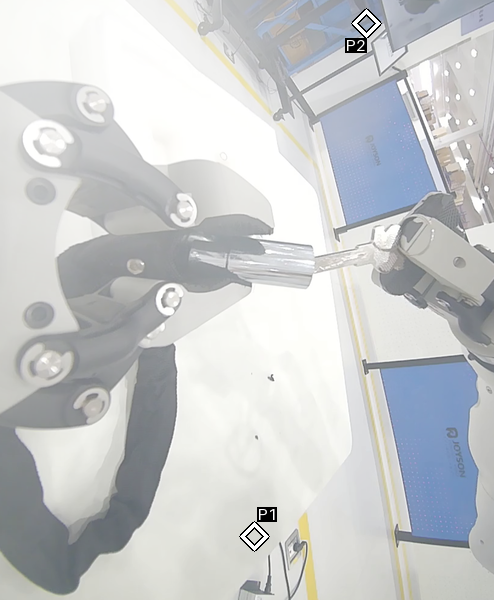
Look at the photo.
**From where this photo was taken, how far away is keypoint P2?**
~210.3 centimetres.

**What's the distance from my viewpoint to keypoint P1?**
~33.4 centimetres.

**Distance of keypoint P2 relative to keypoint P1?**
~332.6 centimetres.

